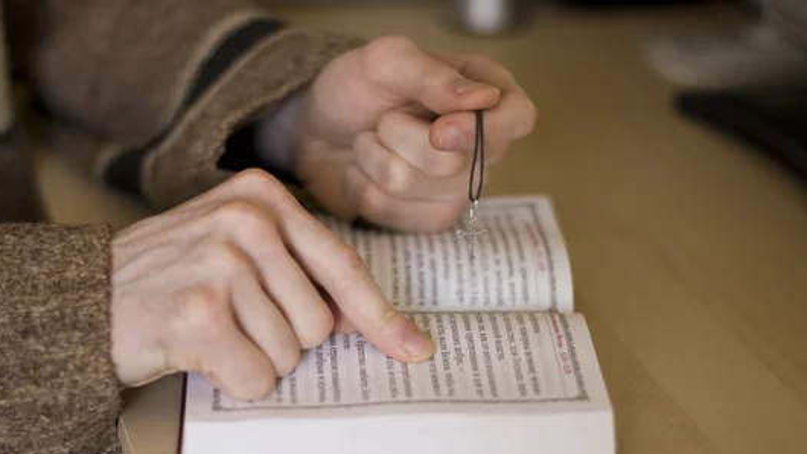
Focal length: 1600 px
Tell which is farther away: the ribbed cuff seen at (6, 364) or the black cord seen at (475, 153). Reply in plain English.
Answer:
That's the black cord.
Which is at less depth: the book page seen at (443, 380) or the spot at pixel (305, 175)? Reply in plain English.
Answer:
The book page seen at (443, 380), it seems.
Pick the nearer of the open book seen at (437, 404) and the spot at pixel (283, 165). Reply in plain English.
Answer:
The open book seen at (437, 404), I think.
